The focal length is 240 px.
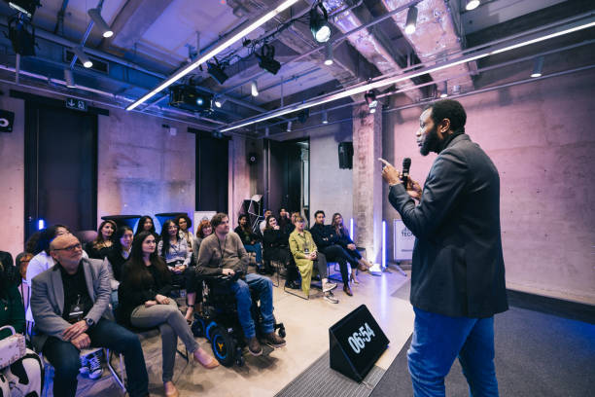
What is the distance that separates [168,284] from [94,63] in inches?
181

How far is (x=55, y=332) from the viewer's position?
5.60 feet

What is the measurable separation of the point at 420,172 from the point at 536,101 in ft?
7.13

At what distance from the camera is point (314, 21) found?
2633 millimetres

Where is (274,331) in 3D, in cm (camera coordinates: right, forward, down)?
(-25, 258, 143)

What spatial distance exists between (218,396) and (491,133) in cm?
588

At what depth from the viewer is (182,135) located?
7.12 metres

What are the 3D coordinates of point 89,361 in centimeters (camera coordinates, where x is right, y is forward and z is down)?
(-186, 214, 146)

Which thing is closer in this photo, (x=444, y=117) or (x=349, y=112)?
(x=444, y=117)

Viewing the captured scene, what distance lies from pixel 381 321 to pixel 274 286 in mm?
1962

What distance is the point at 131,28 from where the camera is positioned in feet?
12.0

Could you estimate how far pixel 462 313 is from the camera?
0.94 meters

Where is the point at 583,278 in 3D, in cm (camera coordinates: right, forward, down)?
(461, 386, 129)

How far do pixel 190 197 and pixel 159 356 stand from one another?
5356 millimetres

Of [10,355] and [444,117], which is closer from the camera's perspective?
[444,117]

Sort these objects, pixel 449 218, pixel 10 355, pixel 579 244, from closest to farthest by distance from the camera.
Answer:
pixel 449 218 → pixel 10 355 → pixel 579 244

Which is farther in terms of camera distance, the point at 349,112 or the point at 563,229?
the point at 349,112

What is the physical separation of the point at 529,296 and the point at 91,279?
236 inches

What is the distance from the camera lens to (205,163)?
7.70m

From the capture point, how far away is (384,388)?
196 cm

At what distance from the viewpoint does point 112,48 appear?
4613 mm

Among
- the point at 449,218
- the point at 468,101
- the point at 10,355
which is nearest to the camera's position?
the point at 449,218

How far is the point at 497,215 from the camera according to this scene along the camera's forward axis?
3.36 ft
